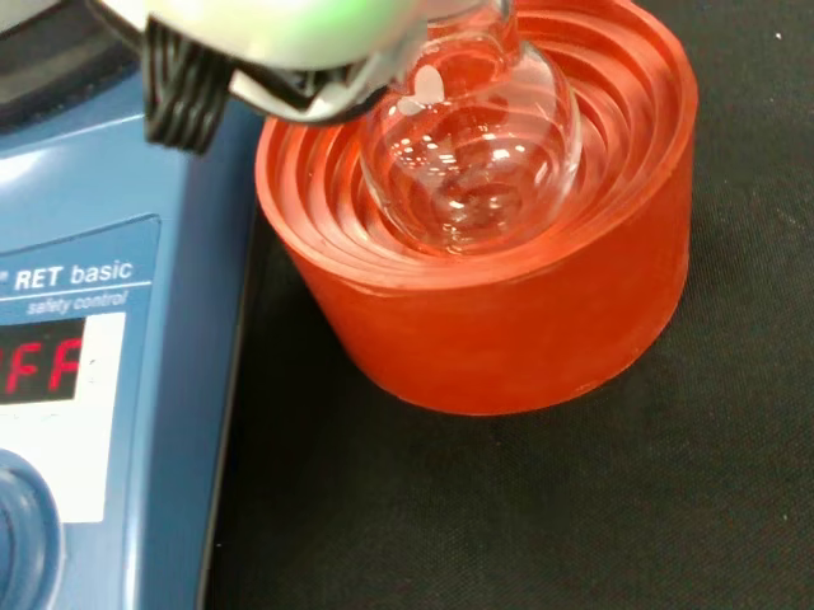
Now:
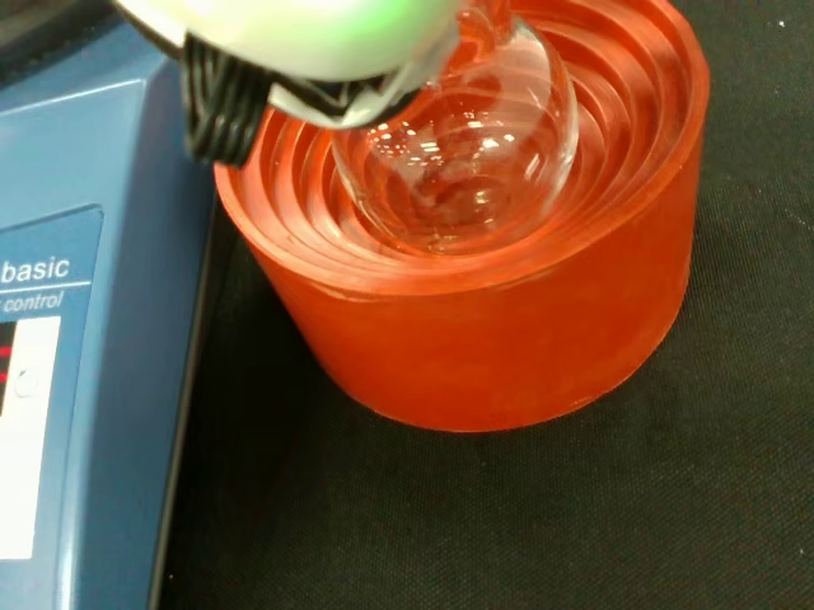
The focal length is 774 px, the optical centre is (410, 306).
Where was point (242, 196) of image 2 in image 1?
[280, 205]
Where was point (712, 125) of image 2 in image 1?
[711, 131]
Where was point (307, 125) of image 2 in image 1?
[336, 139]
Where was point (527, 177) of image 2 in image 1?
[536, 183]
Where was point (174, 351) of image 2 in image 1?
[221, 343]
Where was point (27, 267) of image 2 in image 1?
[94, 270]
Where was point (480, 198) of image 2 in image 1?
[493, 204]
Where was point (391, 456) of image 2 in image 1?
[414, 437]
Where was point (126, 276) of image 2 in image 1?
[180, 276]
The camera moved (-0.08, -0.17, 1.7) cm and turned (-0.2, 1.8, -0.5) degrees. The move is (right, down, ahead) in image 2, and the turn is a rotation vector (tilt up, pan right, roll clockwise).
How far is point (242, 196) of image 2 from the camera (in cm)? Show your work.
Match in image 1: (280, 205)
Lens distortion: small
Corrected for the turn = (280, 205) rotated by (0.2, -1.8, 0.5) degrees = (256, 200)
Disparity in x = 256 - 242 = 14 px
Pixels from centre = 256 - 410 = -154 px
Depth = (focal length * move right - pixels from centre * move ahead) / disparity = (774 * (-0.08) - (-154) * 1.7) / 14 = (-61.92 - (-261.8)) / 14 = 199.88 / 14 = 14.3 cm
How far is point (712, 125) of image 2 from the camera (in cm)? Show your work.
Match in image 1: (711, 131)
Lens distortion: small
Corrected for the turn = (711, 131) rotated by (0.2, -1.8, 0.5) degrees = (685, 133)
Disparity in x = 685 - 712 = -27 px
Pixels from centre = 685 - 410 = 275 px
Depth = (focal length * move right - pixels from centre * move ahead) / disparity = (774 * (-0.08) - 275 * 1.7) / (-27) = (-61.92 - 467.5) / (-27) = -529.42 / (-27) = 19.6 cm
